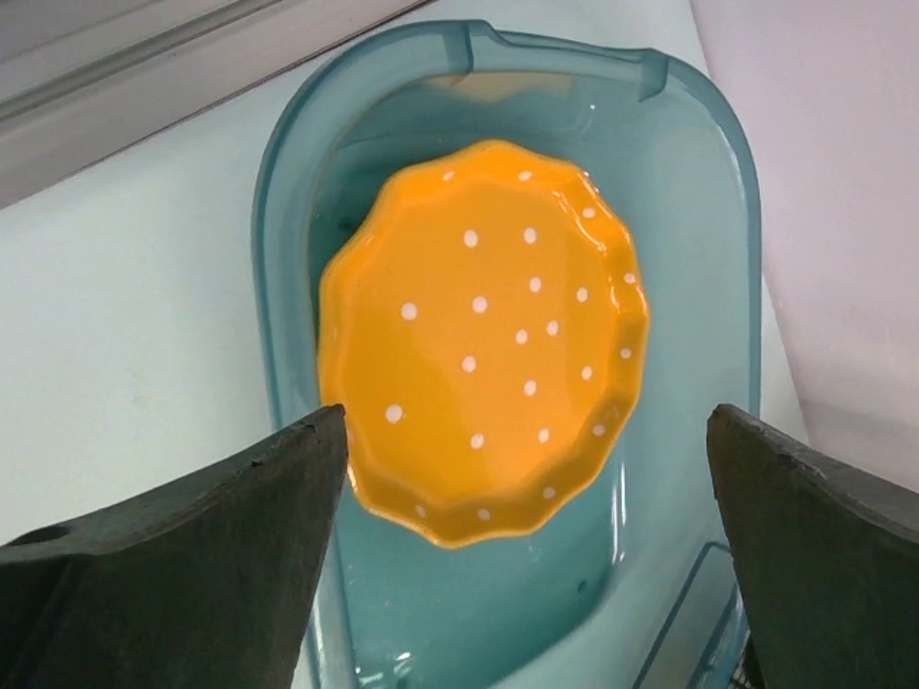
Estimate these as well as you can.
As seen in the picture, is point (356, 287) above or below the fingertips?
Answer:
above
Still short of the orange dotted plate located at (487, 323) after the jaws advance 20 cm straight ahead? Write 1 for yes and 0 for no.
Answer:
0
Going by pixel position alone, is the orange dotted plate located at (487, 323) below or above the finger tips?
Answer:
above
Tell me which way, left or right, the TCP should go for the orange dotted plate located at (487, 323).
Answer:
left
